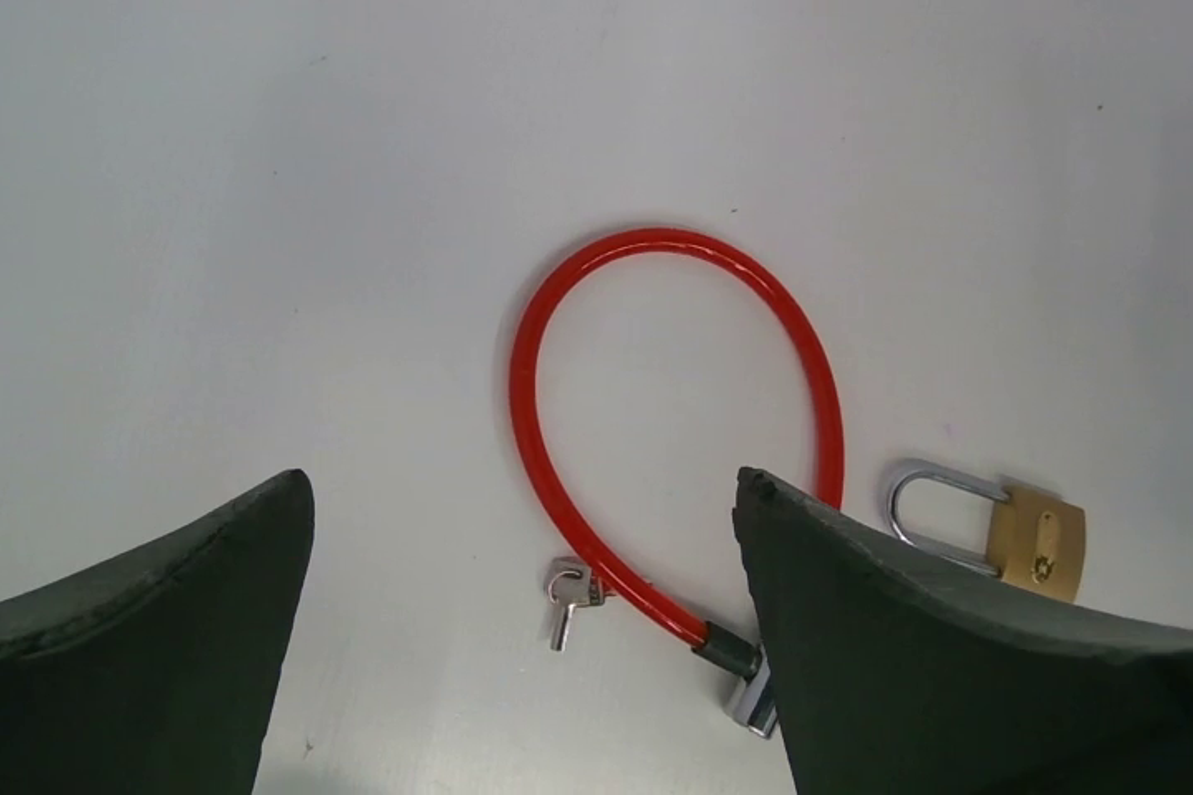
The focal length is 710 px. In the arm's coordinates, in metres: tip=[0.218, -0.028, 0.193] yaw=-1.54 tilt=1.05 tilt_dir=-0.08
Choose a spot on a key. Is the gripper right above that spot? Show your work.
Key: at (572, 583)
Spot straight below the gripper: (453, 500)
Gap right in the image ≈ 0.055 m
Gap up in the image ≈ -0.039 m
Image right, in the arm's axes = (cos(yaw), sin(yaw)) = (cos(-1.54), sin(-1.54)) = (0.031, -1.000)
Image up, in the arm's axes = (-sin(yaw), cos(yaw)) = (1.000, 0.031)
Move = gap right · image right + gap up · image up = 0.055 · (0.031, -1.000) + (-0.039) · (1.000, 0.031) = (-0.037, -0.056) m
Target = tip + move = (0.218, -0.028) + (-0.037, -0.056) = (0.181, -0.084) m
Distance to move = √((-0.037)² + (-0.056)²) = 0.067 m
Lined up (within 0.02 m)? 0.067 ≥ 0.02, so no
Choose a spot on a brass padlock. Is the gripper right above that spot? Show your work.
Brass padlock: at (1036, 542)
Spot straight below the gripper: (453, 500)
Gap right in the image ≈ 0.303 m
Gap up in the image ≈ -0.023 m
Image right, in the arm's axes = (cos(yaw), sin(yaw)) = (cos(-1.54), sin(-1.54)) = (0.031, -1.000)
Image up, in the arm's axes = (-sin(yaw), cos(yaw)) = (1.000, 0.031)
Move = gap right · image right + gap up · image up = 0.303 · (0.031, -1.000) + (-0.023) · (1.000, 0.031) = (-0.014, -0.304) m
Target = tip + move = (0.218, -0.028) + (-0.014, -0.304) = (0.204, -0.332) m
Distance to move = √((-0.014)² + (-0.304)²) = 0.304 m
Lined up (within 0.02 m)? 0.304 ≥ 0.02, so no
